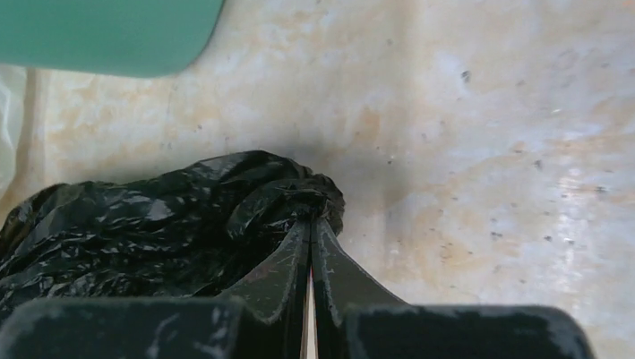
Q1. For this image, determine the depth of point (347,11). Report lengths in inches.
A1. 8.4

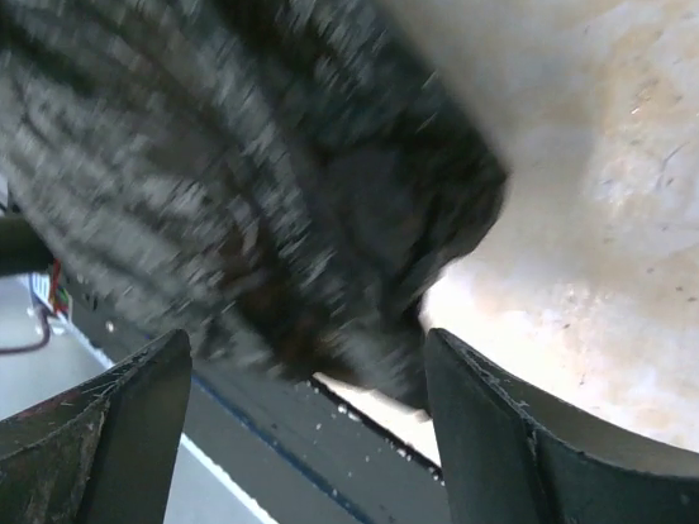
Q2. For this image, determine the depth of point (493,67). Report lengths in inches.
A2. 10.1

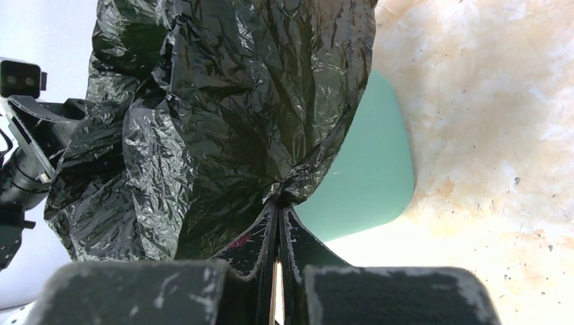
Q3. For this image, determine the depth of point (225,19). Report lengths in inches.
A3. 5.3

